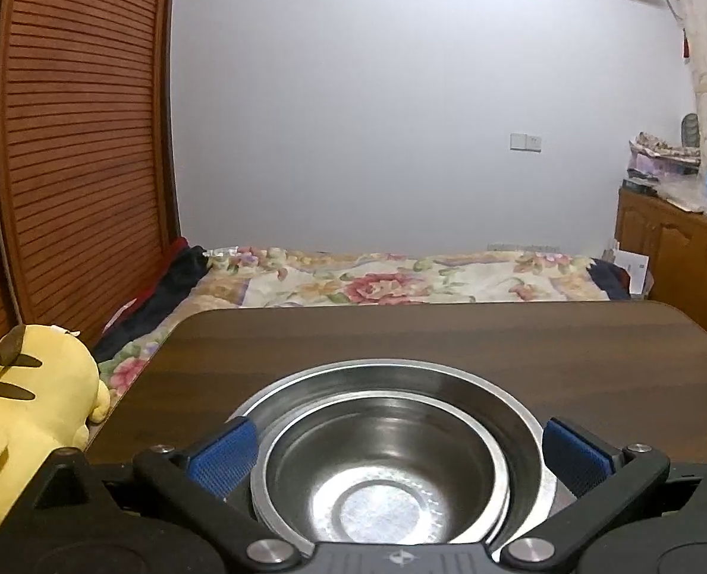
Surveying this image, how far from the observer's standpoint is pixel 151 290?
3.873ft

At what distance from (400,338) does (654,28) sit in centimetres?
256.5

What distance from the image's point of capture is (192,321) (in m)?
0.548

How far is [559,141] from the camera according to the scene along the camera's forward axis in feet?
6.763

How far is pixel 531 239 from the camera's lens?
225.7 cm

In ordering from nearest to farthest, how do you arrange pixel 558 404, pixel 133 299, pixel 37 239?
pixel 558 404, pixel 37 239, pixel 133 299

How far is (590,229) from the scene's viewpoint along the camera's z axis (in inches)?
86.74

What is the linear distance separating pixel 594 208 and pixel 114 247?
226.1 centimetres

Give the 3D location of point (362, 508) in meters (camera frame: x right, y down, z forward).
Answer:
(0.003, 0.125, 0.230)

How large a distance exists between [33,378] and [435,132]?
6.576 feet

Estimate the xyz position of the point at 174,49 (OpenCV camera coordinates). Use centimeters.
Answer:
(-98.5, -127.6, 199.9)

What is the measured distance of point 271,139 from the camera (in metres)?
2.158

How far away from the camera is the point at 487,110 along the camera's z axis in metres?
2.048

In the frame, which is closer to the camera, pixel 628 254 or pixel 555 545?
pixel 555 545

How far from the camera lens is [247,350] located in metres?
0.471

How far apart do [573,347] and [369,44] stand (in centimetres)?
199.2

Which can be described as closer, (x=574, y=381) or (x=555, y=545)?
(x=555, y=545)
